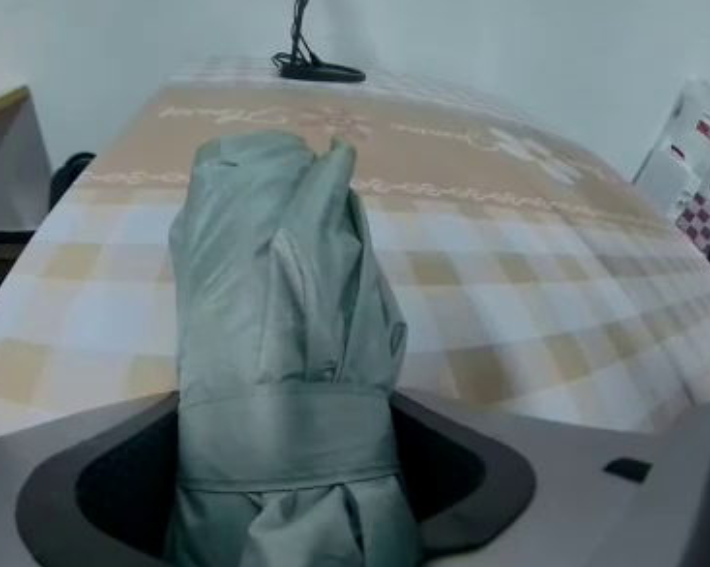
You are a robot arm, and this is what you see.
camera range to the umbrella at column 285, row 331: 0.091 m
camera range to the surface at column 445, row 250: 0.207 m
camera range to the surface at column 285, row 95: 0.378 m
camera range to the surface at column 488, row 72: 0.830 m
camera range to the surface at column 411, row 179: 0.267 m
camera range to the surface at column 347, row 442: 0.088 m
